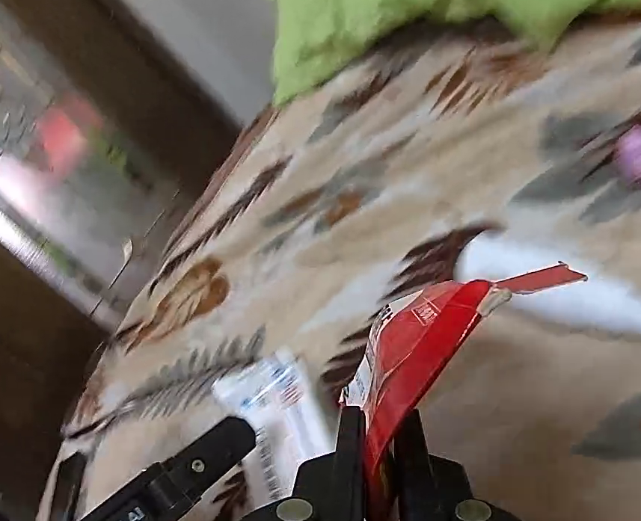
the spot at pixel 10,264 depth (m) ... 0.731
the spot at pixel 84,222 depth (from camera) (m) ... 0.869
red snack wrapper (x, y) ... 418,351
